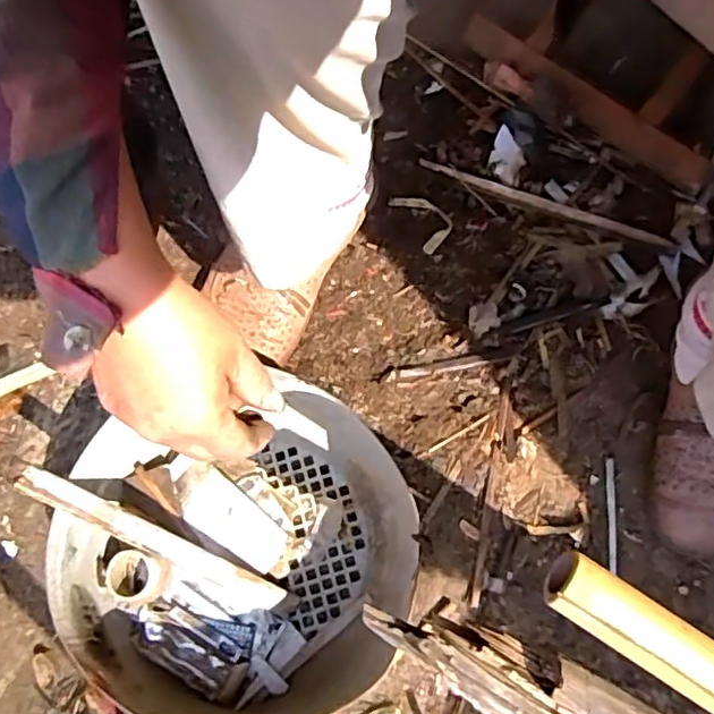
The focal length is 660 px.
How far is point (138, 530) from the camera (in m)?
0.425
